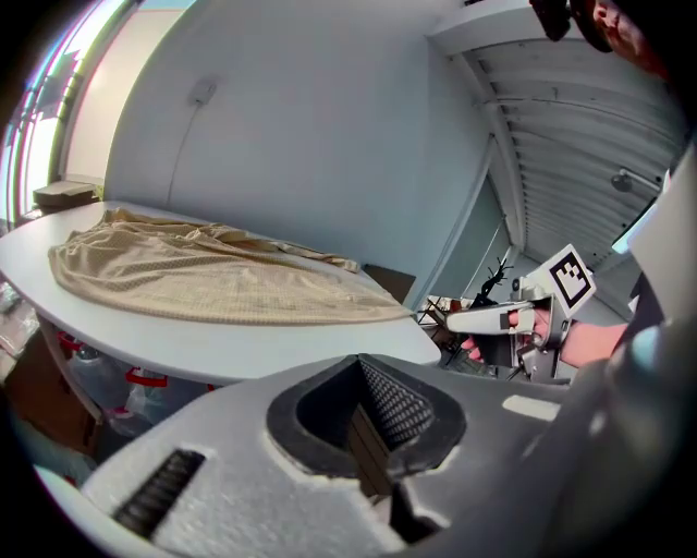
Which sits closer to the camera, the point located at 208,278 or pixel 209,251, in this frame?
Between pixel 209,251 and the point located at 208,278, the nearer to the camera turns out to be the point located at 208,278.
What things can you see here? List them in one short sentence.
I can see a white table, a tan cloth, plastic bottles, a window, a gripper in front and another gripper with a black-and-white marker.
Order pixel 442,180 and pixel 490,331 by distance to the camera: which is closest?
Between pixel 490,331 and pixel 442,180, the nearer to the camera turns out to be pixel 490,331.
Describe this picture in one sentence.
A wrist-mounted fisheye camera looks past a gripper at a crumpled tan cloth lying on a white table, with a second hand-held gripper bearing a square black-and-white marker at the right.
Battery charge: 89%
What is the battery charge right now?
89%
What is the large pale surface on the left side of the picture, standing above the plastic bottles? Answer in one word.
Table
